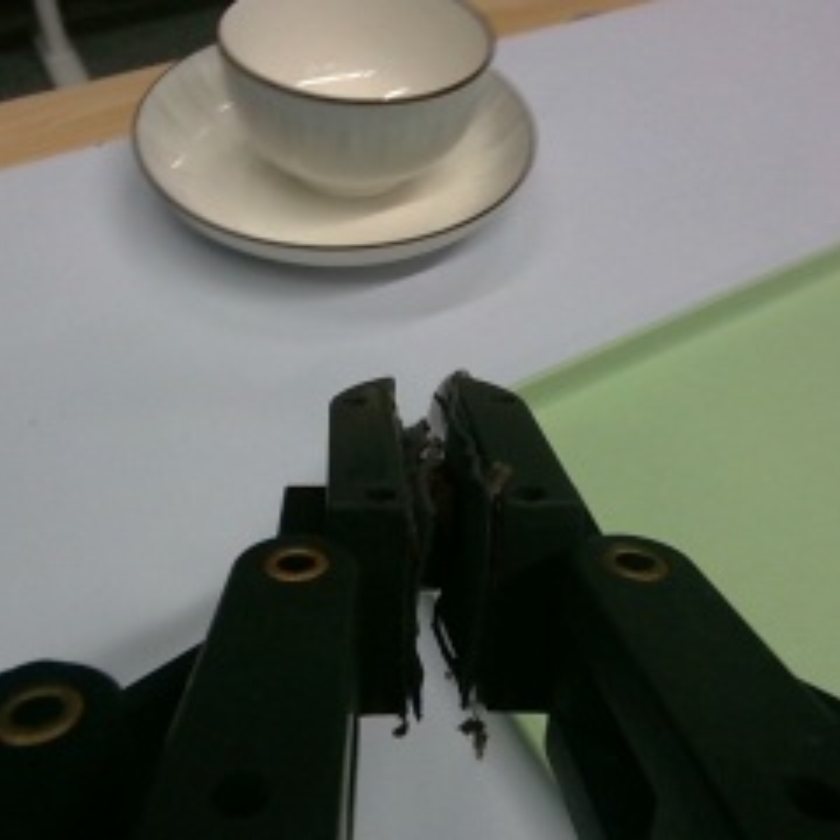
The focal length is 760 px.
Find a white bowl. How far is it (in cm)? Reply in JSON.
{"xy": [358, 75], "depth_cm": 35.6}
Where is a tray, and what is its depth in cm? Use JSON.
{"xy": [831, 432], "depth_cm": 28.4}
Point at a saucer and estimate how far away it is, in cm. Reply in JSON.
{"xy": [250, 204], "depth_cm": 34.6}
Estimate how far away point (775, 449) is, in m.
0.28
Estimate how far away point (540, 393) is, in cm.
28.1
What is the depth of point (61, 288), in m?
0.32
